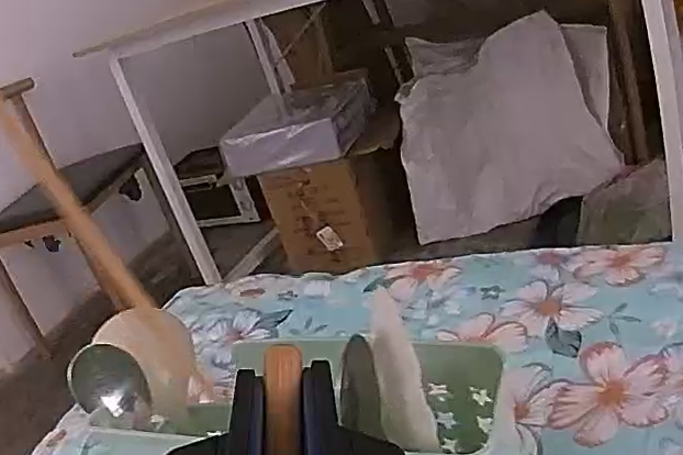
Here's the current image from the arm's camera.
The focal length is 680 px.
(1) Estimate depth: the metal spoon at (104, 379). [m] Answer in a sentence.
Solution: The metal spoon at (104, 379) lies at roughly 0.314 m from the camera.
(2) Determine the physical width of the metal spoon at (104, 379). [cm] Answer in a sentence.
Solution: The metal spoon at (104, 379) has a width of 4.0 cm.
